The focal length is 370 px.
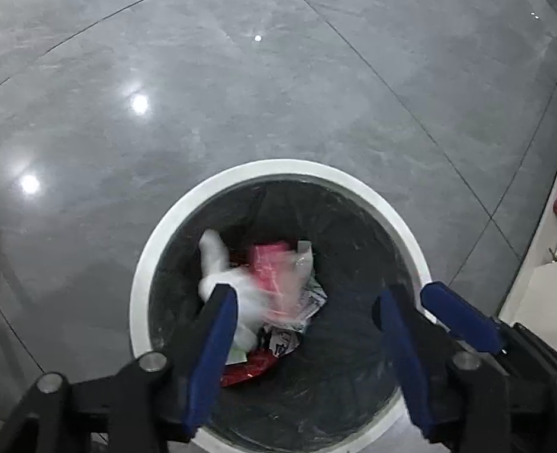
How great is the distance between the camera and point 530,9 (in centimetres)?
108.2

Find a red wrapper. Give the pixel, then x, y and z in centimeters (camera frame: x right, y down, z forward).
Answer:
[250, 369], at (-3.4, 16.6, 39.8)

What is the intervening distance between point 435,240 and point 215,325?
61.1 cm

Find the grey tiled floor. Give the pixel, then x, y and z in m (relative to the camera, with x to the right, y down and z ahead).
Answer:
(196,34), at (-0.155, -0.340, 0.578)

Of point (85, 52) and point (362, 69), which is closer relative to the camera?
point (85, 52)

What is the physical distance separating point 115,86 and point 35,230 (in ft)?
0.846

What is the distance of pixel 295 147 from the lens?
0.587 metres

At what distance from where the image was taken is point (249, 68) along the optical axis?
59.4 centimetres

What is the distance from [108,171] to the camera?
491 millimetres

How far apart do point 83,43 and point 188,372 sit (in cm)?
64.1

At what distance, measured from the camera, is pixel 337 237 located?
0.364 m

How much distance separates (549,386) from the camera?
0.063 m

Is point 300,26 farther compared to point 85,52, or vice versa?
point 300,26

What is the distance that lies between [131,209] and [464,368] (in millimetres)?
493

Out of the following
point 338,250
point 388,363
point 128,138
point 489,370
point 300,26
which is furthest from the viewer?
point 300,26

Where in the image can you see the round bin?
(282,307)

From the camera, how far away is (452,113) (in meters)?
0.721

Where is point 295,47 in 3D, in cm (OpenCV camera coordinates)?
(2.7, -34.0, 63.2)

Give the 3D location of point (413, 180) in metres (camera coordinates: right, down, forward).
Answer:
(0.252, -0.083, 0.644)

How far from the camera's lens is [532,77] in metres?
0.905
